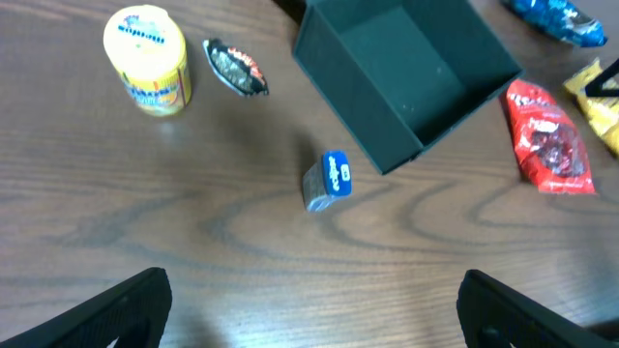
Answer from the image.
Q: Of the two upright gridlines in a rule-of-thirds overlay, which one, right or left, is more distant from the container located at (x=142, y=35)?
A: Right
Q: Does dragging the container located at (x=142, y=35) rightward take it away from the middle of the image?
A: No
